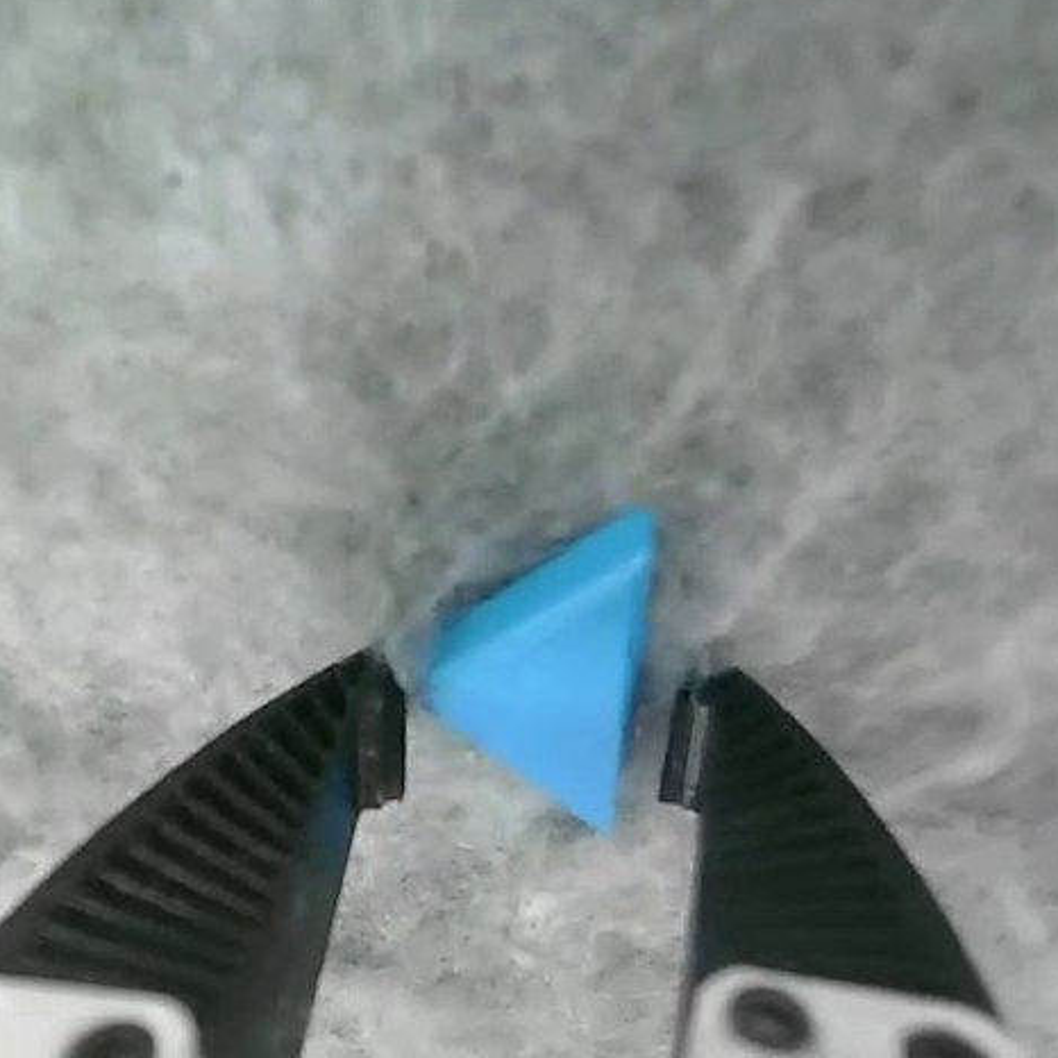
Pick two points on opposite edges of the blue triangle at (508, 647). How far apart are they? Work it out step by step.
True size ~ 2.2 cm
Edges: (436, 635), (642, 672)
Size in the image = sqrt((642 - 436)**2 + (672 - 635)**2) = 209 px
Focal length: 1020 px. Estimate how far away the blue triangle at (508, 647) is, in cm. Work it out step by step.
Depth = focal length * true size / size in the image = 1020 * 2.2 / 209 = 10.7 cm
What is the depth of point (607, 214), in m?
0.084
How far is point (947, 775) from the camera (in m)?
0.121
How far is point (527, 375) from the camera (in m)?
0.093
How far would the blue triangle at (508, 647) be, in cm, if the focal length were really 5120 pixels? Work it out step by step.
Depth = focal length * true size / size in the image = 5120 * 2.2 / 209 = 53.9 cm
